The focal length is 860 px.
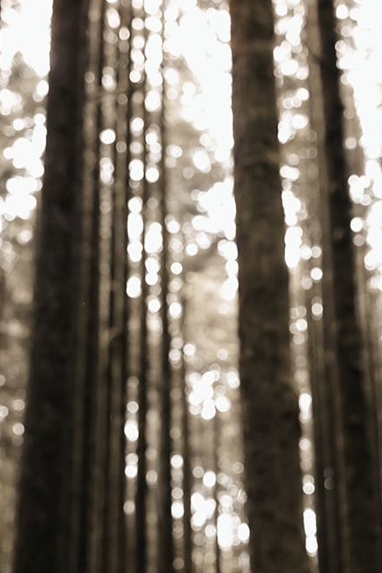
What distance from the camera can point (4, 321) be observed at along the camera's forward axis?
17.0m

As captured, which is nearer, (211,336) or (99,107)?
(99,107)

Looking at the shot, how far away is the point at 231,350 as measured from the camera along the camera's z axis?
70.0 ft

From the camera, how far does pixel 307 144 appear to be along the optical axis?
52.8ft

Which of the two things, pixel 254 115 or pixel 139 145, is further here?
pixel 139 145

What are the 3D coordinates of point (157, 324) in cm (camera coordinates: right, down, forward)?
(-78, 92, 2039)

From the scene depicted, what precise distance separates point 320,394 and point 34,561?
311 inches

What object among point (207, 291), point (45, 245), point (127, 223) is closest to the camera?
point (45, 245)

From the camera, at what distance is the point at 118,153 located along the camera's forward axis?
1380 cm

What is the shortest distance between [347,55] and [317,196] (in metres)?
2.20

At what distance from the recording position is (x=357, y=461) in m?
7.05

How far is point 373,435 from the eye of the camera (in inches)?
533

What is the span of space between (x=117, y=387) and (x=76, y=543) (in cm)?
356

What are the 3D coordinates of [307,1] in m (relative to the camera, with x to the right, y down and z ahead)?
(1.68, -3.96, 13.08)

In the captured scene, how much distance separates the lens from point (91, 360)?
10.9 meters

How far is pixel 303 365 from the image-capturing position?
21633mm

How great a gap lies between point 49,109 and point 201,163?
9.28m

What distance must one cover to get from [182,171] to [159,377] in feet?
15.7

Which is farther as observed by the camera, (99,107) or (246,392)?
(99,107)

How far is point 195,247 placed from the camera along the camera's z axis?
18279 mm

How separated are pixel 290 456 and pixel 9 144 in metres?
11.9

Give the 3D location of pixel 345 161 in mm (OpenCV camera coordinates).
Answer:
(1462, -1147, 8388)

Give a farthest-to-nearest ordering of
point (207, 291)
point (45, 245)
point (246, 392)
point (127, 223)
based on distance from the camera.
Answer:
1. point (207, 291)
2. point (127, 223)
3. point (45, 245)
4. point (246, 392)
